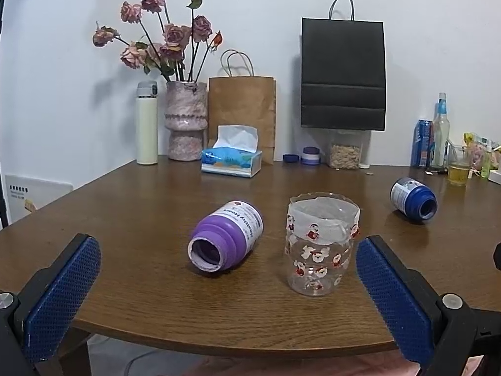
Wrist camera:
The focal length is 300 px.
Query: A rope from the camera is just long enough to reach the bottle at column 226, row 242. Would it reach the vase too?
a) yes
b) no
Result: b
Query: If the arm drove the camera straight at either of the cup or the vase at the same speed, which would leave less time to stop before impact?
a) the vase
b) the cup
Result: b
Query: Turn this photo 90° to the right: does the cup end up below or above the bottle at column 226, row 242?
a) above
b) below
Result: b
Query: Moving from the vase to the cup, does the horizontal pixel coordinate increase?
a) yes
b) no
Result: a
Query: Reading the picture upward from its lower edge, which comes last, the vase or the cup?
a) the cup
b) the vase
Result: b
